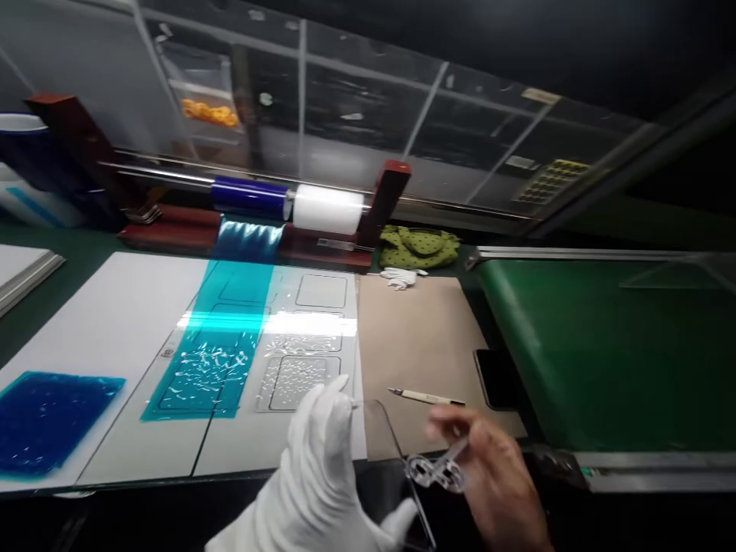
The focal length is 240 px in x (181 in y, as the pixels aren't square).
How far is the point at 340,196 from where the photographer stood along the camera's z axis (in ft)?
1.58

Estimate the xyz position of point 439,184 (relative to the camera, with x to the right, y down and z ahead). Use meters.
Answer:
(0.191, -0.321, 0.627)

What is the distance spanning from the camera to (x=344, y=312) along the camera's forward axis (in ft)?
1.85

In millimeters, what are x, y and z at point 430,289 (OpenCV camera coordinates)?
(173, 51, 657)

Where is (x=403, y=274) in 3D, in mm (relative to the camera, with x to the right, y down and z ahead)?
(96, -6, 643)

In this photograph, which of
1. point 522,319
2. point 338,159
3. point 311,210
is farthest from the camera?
point 338,159

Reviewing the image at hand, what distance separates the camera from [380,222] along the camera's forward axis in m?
0.53

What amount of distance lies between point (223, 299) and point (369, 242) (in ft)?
1.23

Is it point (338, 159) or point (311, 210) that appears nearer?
point (311, 210)

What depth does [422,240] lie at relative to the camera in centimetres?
71.8

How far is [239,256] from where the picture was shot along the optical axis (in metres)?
0.52

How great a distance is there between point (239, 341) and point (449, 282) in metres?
0.56

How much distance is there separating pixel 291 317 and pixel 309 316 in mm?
38

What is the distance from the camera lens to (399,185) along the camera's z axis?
443 mm

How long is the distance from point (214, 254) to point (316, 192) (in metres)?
0.29

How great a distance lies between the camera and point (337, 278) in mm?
631

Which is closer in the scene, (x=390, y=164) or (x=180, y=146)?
(x=390, y=164)

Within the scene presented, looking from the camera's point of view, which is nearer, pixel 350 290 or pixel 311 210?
pixel 311 210

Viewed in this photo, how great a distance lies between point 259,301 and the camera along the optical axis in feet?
1.64

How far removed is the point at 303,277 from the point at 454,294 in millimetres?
420

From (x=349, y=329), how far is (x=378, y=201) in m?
0.37

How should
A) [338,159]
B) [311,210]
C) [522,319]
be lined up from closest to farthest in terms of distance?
[522,319] → [311,210] → [338,159]

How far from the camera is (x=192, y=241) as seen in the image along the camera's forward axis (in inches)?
21.91
